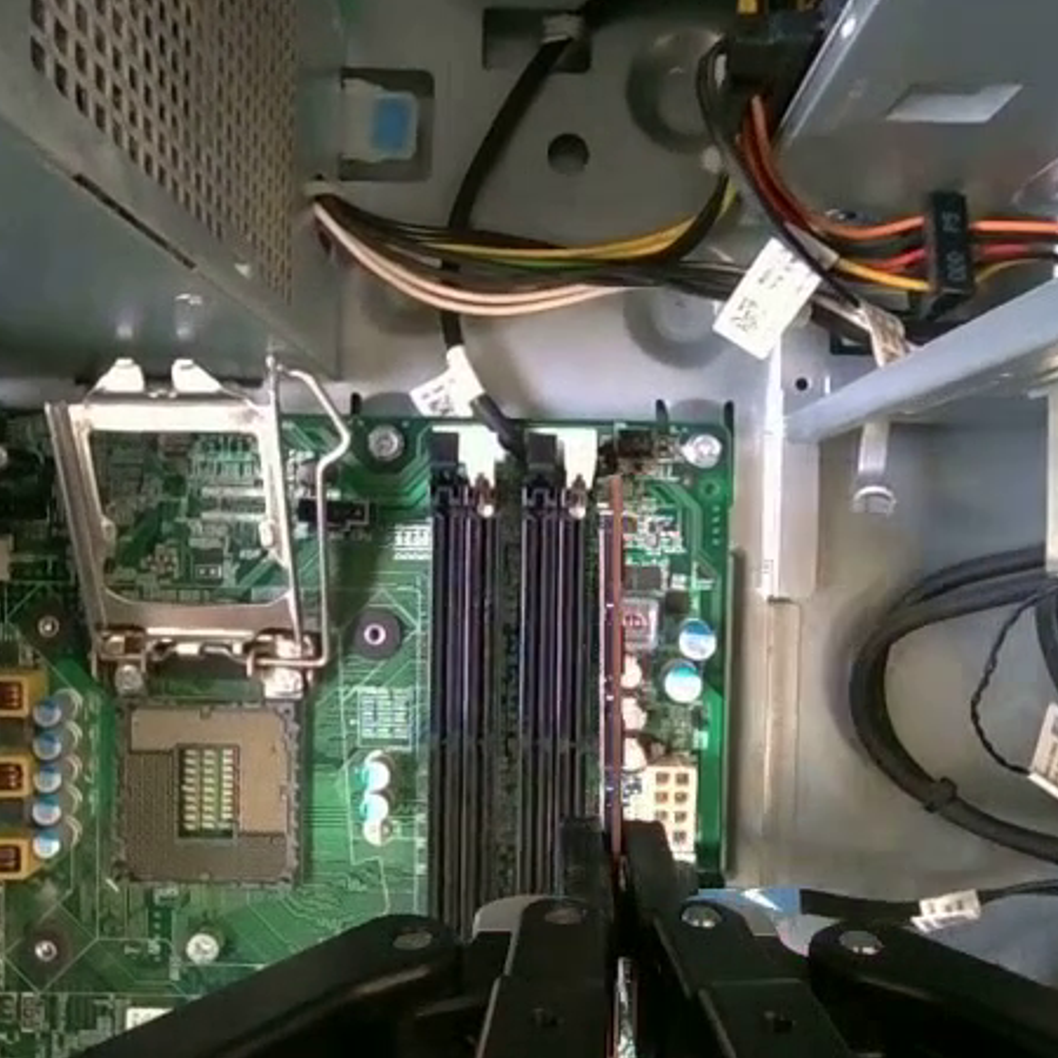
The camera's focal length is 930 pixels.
What gripper opening do I need for the processor socket?
Answer:
about 4.0 centimeters
Estimate, in the real 3D scene, the distance from the ram at (612, 668) to the processor socket at (208, 798).
Answer:
about 9.7 centimeters
What depth does the camera see the ram at?
Answer:
about 20.4 centimeters
